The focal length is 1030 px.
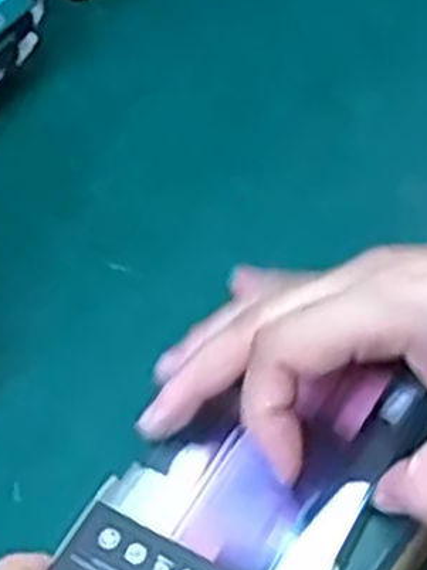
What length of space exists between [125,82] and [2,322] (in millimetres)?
136

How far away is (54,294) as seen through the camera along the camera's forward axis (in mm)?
394

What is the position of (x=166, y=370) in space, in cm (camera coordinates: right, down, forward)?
(-1.5, 2.8, 34.8)

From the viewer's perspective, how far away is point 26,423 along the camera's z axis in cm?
36.3

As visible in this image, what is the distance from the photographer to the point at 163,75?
0.470 meters

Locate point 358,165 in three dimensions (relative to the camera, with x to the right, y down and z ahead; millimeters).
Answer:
(60, -50, 424)

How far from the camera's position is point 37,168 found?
431 mm

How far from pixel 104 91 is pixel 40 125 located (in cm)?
3.7

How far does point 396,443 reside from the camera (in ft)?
1.143

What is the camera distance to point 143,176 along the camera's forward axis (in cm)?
42.4

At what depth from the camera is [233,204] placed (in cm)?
41.1

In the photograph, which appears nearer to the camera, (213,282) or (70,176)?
(213,282)

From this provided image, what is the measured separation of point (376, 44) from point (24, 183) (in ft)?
0.551

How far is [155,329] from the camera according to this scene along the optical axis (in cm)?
37.8

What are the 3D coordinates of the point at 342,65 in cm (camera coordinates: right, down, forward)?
(5.8, -9.9, 45.6)

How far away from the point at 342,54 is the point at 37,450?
0.222 meters

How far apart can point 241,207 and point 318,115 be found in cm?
6.4

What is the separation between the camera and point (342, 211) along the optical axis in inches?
15.81

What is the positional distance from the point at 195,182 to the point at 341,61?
95 mm
